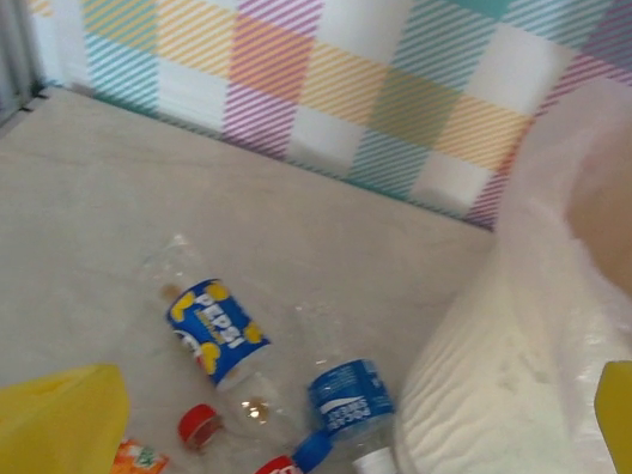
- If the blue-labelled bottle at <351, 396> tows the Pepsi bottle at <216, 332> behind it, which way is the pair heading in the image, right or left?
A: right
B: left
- A: right
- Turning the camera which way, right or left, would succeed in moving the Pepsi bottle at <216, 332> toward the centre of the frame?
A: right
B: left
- B: left
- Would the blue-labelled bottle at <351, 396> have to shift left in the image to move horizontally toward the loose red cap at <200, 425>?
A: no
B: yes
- B: yes
